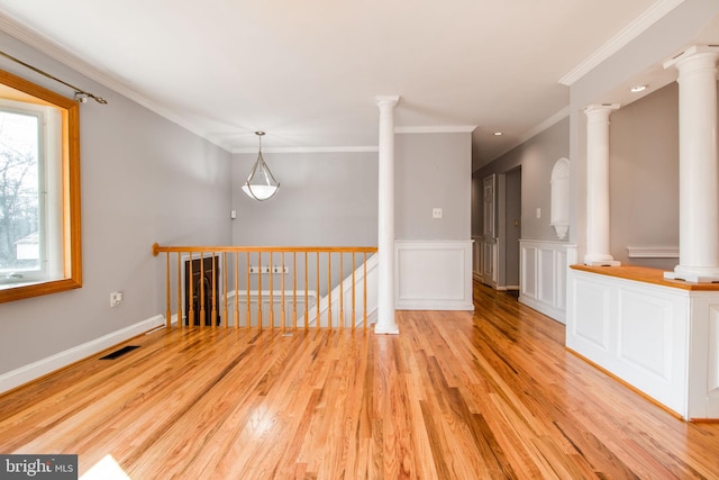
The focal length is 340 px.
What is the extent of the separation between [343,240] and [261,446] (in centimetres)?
400

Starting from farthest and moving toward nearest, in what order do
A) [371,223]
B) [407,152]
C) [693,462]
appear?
[371,223] > [407,152] > [693,462]

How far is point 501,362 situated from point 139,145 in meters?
3.71

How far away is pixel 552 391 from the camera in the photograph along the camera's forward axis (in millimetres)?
2098

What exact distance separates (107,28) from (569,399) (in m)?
3.58

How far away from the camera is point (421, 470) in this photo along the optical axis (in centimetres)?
139

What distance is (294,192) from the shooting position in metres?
5.43

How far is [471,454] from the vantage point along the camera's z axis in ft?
4.89

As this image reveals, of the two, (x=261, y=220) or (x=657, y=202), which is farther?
(x=261, y=220)

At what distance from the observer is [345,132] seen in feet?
14.7

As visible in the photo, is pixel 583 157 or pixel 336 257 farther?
pixel 336 257

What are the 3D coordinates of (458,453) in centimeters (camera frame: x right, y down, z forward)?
(44, 94, 150)

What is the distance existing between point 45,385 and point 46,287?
628mm

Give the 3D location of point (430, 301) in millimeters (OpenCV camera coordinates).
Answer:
(900, 779, 4312)

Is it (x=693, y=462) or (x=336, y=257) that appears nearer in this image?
(x=693, y=462)

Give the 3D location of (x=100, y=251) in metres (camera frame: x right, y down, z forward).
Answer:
(-2.12, 0.09, 2.80)

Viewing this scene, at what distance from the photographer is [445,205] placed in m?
4.34

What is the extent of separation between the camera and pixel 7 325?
6.87 feet

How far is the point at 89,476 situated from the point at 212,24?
2369 mm

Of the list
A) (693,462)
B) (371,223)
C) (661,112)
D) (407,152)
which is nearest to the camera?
(693,462)

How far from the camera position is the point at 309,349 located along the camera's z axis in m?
2.89

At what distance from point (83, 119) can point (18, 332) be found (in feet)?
5.19

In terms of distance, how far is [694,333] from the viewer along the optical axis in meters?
1.78
